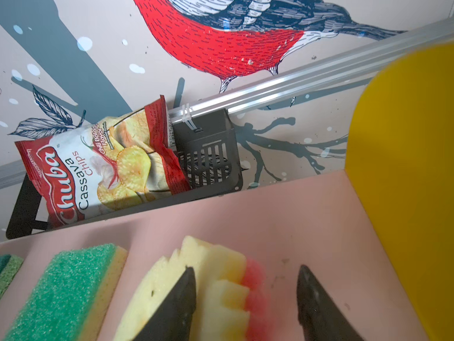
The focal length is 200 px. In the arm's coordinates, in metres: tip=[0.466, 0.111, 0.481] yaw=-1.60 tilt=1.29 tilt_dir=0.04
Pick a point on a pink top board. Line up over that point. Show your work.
Pink top board: pixel (297, 222)
Going straight down, the gripper lands at: (267, 310)
Offset right in the image ~ 0.032 m
Offset up in the image ~ 0.058 m
Image right, in the arm's axes = (cos(yaw), sin(yaw)) = (cos(-1.60), sin(-1.60)) = (-0.029, -1.000)
Image up, in the arm's axes = (-sin(yaw), cos(yaw)) = (1.000, -0.029)
Move = offset right * image right + offset up * image up = 0.032 * (-0.029, -1.000) + 0.058 * (1.000, -0.029) = (0.057, -0.034) m
Target = tip + move = (0.466, 0.111) + (0.057, -0.034) = (0.523, 0.077) m
Length of the move = sqrt(0.057**2 + (-0.034)**2) = 0.066 m
Already lined up (within 0.02 m)? 0.066 >= 0.02, so no
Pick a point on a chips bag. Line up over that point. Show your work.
Chips bag: pixel (99, 168)
Going straight down, the gripper lands at: (267, 310)
Offset right in the image ~ -0.258 m
Offset up in the image ~ 0.194 m
Image right, in the arm's axes = (cos(yaw), sin(yaw)) = (cos(-1.60), sin(-1.60)) = (-0.029, -1.000)
Image up, in the arm's axes = (-sin(yaw), cos(yaw)) = (1.000, -0.029)
Move = offset right * image right + offset up * image up = -0.258 * (-0.029, -1.000) + 0.194 * (1.000, -0.029) = (0.201, 0.252) m
Target = tip + move = (0.466, 0.111) + (0.201, 0.252) = (0.667, 0.363) m
Length of the move = sqrt(0.201**2 + 0.252**2) = 0.322 m
Already lined up (within 0.02 m)? 0.322 >= 0.02, so no
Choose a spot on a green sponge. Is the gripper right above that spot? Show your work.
Green sponge: pixel (64, 309)
Going straight down, the gripper lands at: (267, 310)
Offset right in the image ~ -0.159 m
Offset up in the image ~ 0.005 m
Image right, in the arm's axes = (cos(yaw), sin(yaw)) = (cos(-1.60), sin(-1.60)) = (-0.029, -1.000)
Image up, in the arm's axes = (-sin(yaw), cos(yaw)) = (1.000, -0.029)
Move = offset right * image right + offset up * image up = -0.159 * (-0.029, -1.000) + 0.005 * (1.000, -0.029) = (0.010, 0.159) m
Target = tip + move = (0.466, 0.111) + (0.010, 0.159) = (0.476, 0.270) m
Length of the move = sqrt(0.010**2 + 0.159**2) = 0.159 m
Lined up (within 0.02 m)? 0.159 >= 0.02, so no
